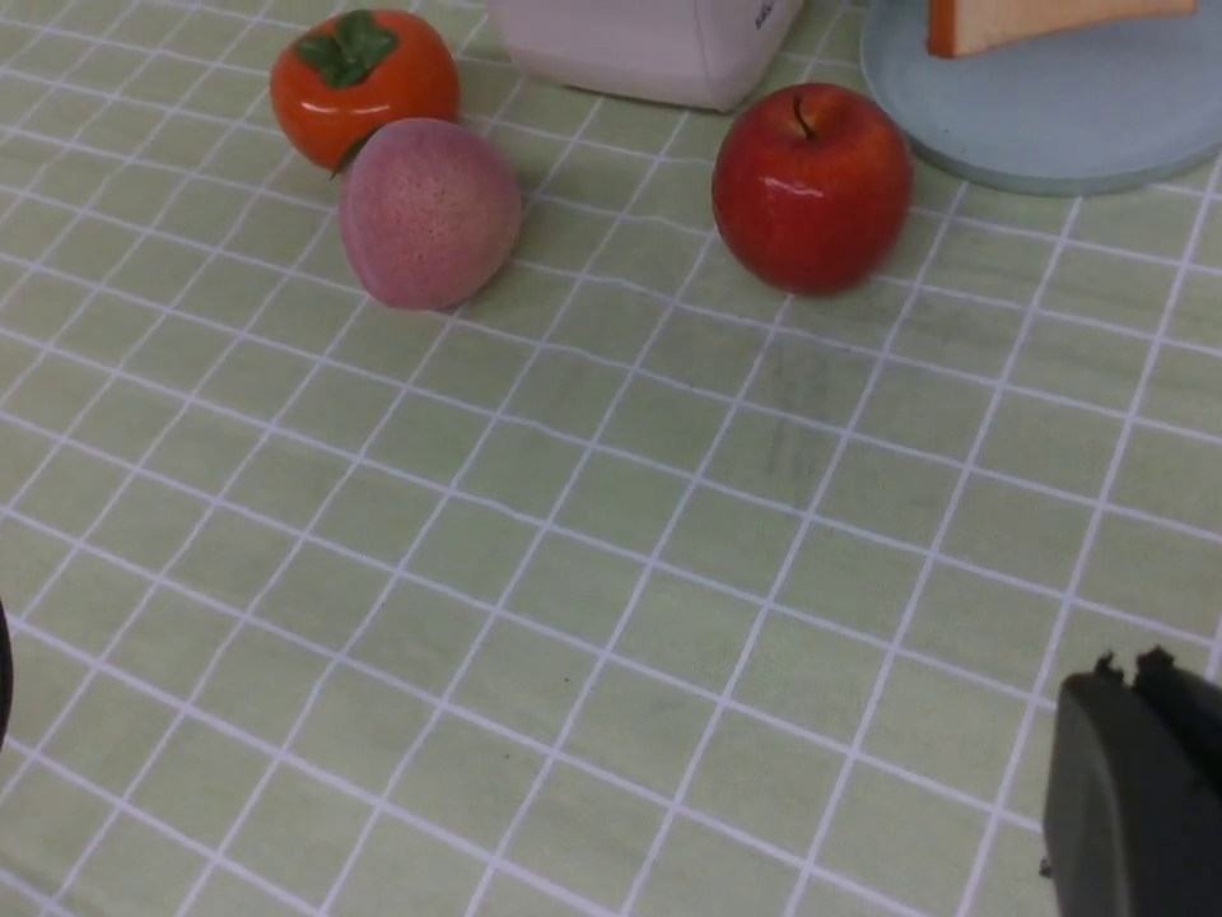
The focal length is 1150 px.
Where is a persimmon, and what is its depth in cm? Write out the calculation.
Location: (365, 74)
Opposite edges: (276, 119), (446, 47)
Size in the image = √((446 - 276)² + (119 - 47)²) = 185 px
Physical size ≈ 8.9 cm
Distance = focal length × physical size / size in the image = 1150 × 8.9 / 185 = 55.3 cm
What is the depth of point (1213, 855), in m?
0.08
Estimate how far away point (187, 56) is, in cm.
68.0
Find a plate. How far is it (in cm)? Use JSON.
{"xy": [1090, 110], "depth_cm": 51.4}
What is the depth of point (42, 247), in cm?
61.5
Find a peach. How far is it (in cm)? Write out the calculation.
Location: (428, 208)
Opposite edges: (429, 119), (429, 308)
Size in the image = 308 - 119 = 189 px
Physical size ≈ 7.9 cm
Distance = focal length × physical size / size in the image = 1150 × 7.9 / 189 = 48.1 cm
